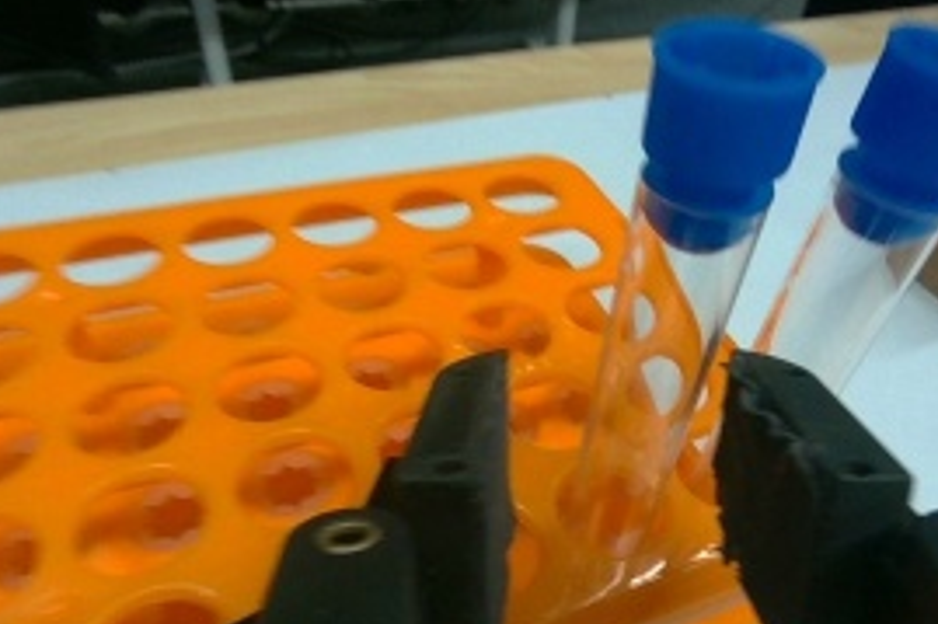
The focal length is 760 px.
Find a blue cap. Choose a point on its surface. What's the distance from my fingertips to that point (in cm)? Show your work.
Where the fingertips would meet: at (612, 441), depth ≈ 11.4 cm
Blue cap: at (734, 78), depth ≈ 6.9 cm
Ahead = object depth - fingertip depth = 6.9 - 11.4 = -4.5 cm
Right of the fingertips ≈ 0.7 cm
Down from the fingertips ≈ -3.6 cm
Straight-line distance = √(ahead² + right² + down²) = √((-4.5)² + 0.7² + (-3.6)²) = 5.8 cm
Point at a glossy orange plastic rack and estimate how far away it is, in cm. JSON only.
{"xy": [123, 385], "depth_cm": 13.1}
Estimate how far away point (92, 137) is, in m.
0.309
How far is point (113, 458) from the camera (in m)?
0.120
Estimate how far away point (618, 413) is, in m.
0.102
